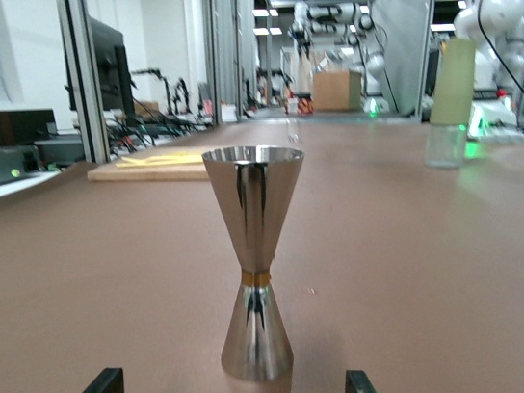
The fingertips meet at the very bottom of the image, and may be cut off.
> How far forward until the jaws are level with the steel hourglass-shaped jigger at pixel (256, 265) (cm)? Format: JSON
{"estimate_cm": 2.4}
